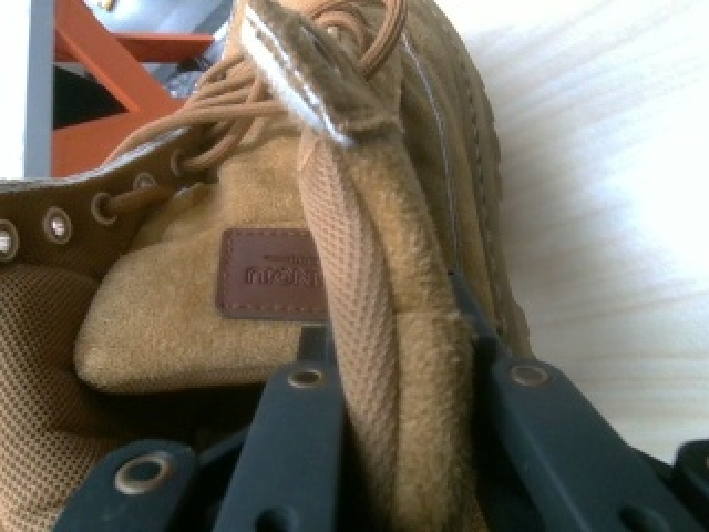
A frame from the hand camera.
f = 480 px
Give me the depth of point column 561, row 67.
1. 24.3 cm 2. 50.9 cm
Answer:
1.
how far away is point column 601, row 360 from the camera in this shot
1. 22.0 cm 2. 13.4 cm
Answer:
1.
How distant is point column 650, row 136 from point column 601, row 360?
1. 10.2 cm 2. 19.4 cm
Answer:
1.
